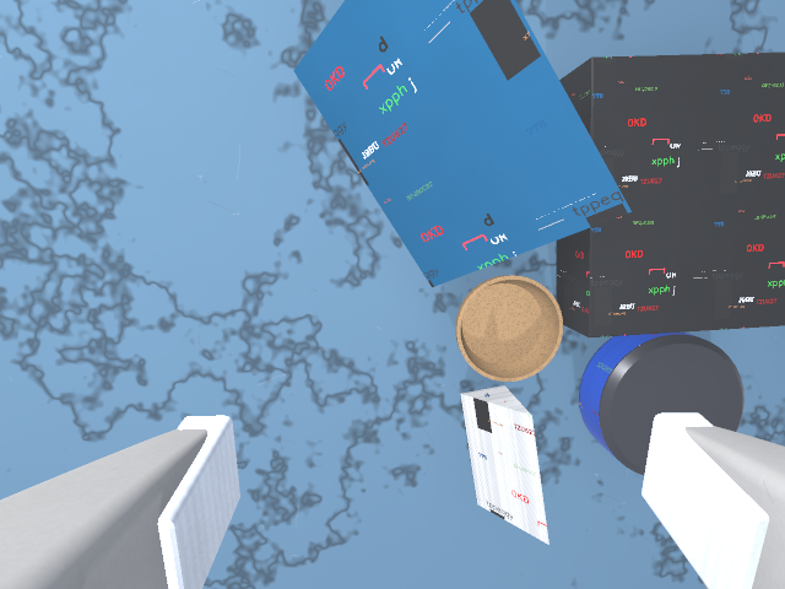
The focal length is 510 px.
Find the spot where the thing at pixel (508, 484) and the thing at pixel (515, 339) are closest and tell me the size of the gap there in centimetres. ~0.9cm
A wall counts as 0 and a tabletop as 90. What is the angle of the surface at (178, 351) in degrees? ~90 deg
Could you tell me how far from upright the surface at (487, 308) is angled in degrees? ~90 deg
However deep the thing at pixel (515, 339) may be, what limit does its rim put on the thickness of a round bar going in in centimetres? ~5.6cm
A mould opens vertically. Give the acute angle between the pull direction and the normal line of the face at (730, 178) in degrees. ~0 deg
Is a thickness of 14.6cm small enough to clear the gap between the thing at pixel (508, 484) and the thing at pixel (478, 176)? No
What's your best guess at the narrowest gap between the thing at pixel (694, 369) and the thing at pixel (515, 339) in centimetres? ~2.9cm
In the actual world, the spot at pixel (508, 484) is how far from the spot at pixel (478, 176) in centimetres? ~17.4cm
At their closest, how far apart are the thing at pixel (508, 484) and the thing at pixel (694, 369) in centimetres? ~4.3cm
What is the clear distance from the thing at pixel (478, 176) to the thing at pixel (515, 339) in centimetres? ~1.0cm
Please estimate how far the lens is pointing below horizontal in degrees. ~81 deg
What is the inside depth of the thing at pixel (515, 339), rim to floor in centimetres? ~1.6cm
